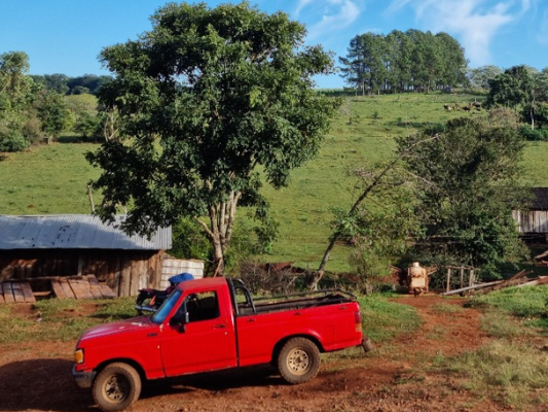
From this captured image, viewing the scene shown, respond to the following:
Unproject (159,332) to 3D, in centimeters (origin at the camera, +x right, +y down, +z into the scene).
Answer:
(-162, 181, 1032)

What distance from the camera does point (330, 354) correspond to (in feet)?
41.6

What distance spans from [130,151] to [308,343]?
12434 millimetres

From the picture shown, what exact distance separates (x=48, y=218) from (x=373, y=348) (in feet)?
61.6

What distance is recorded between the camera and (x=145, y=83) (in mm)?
20469

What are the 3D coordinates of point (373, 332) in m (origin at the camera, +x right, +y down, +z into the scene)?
(2.16, 2.71, 14.98)

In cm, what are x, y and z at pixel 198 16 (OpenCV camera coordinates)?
(-219, -563, 2128)

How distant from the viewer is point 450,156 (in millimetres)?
32586

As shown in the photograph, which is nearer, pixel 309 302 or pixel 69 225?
pixel 309 302

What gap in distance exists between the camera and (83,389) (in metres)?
11.4

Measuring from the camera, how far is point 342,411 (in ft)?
29.6

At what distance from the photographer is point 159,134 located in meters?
21.2

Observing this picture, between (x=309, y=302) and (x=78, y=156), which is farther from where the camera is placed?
(x=78, y=156)

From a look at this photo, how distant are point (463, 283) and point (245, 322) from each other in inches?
691

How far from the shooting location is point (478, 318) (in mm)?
17261

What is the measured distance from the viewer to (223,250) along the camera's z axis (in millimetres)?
23608

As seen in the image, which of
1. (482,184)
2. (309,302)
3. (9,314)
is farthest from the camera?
(482,184)

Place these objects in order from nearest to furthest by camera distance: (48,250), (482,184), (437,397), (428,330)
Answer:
(437,397) → (428,330) → (48,250) → (482,184)

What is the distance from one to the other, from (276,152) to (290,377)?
1047 cm

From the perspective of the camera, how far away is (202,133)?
2089cm

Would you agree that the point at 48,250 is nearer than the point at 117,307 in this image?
No

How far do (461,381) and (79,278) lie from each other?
18378 mm

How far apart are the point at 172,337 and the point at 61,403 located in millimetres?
1980
